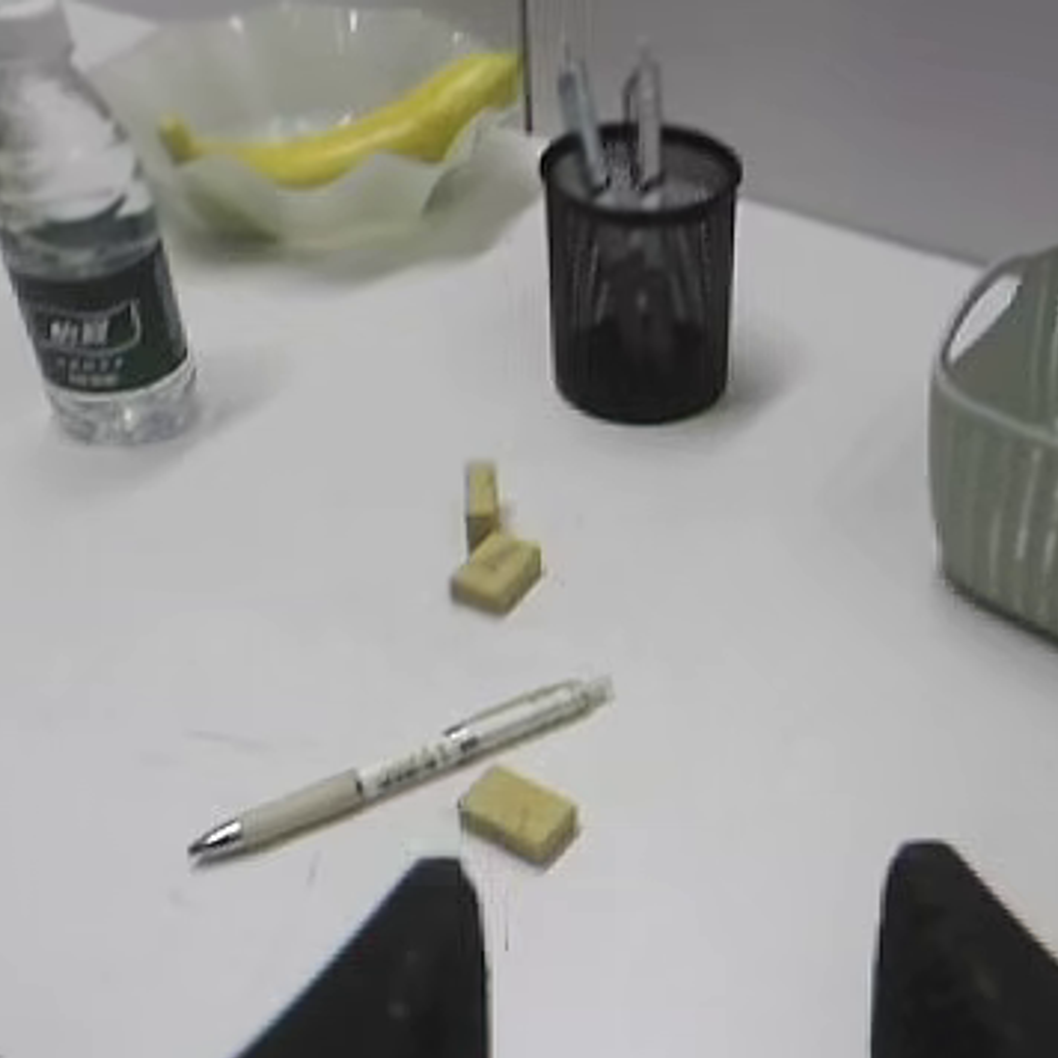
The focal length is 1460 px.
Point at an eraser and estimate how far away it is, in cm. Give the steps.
Location: (512, 812)
Edge pixels: (470, 791), (571, 842)
Apparent size = √((571 - 470)² + (842 - 791)²) = 113 px
Actual size ≈ 3.5 cm
Depth = focal length × actual size / apparent size = 1460 × 3.5 / 113 = 45.2 cm
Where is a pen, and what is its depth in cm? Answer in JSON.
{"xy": [405, 771], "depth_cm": 46.5}
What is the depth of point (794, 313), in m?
0.694
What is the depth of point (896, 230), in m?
0.749
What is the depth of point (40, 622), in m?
0.521
